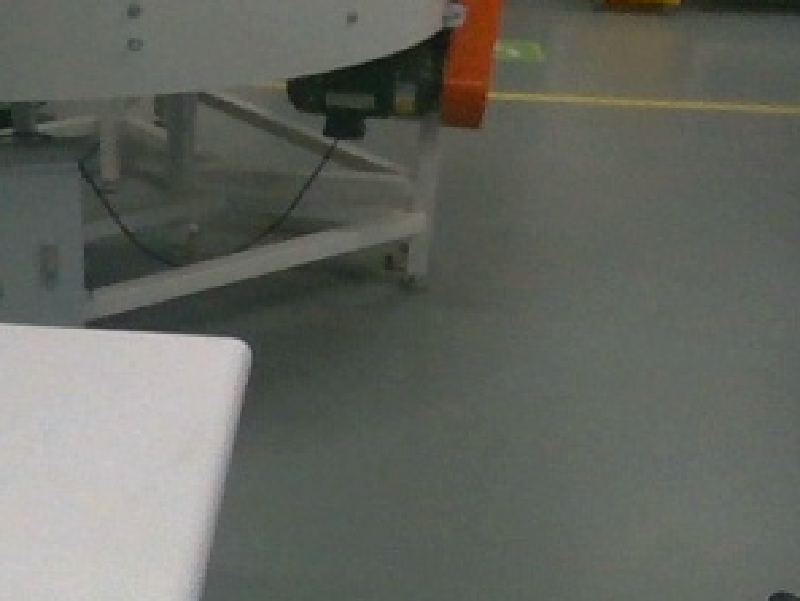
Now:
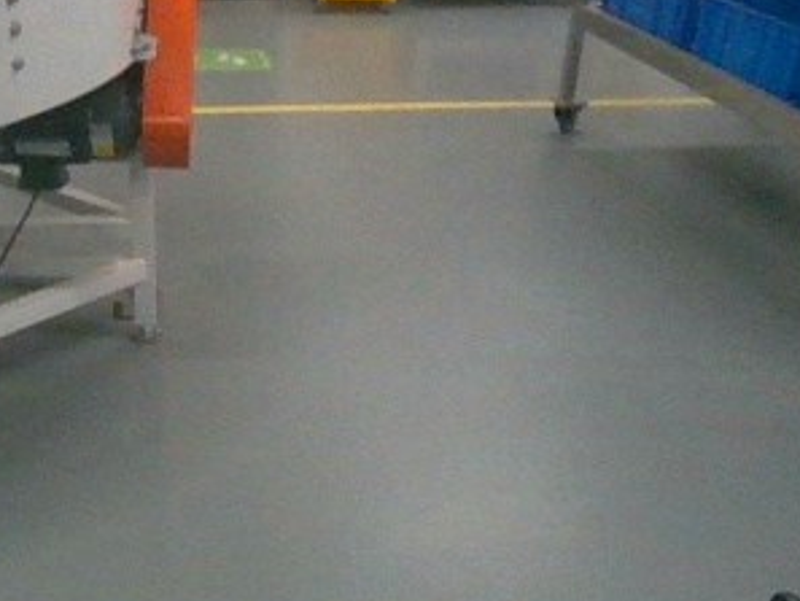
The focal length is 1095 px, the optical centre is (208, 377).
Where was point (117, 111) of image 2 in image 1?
[421, 73]
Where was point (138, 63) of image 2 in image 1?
[447, 29]
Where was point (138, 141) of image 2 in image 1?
[436, 101]
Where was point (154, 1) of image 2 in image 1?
out of view
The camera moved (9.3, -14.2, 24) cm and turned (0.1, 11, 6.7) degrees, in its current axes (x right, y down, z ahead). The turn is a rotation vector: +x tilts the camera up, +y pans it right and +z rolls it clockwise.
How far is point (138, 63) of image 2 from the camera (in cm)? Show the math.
Same point in image 1: (447, 29)
Lens distortion: small
With the camera's turn undone = (447, 29) rotated by (-0.1, -11, -6.7) degrees = (193, 25)
Disparity in x = 193 − 138 = 55 px
Pixels from centre = 193 − 208 = -15 px
Depth = (focal length × move right − pixels from centre × move ahead) / disparity = (1095 × 9.3 − (-15) × 24) / 55 = (10183.5 − (-360)) / 55 = 10543.5 / 55 = 191.7 cm
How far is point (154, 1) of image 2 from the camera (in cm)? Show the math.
Same point in image 1: out of view, so can't triangulate
Depth by eye ≈ 187.0 cm
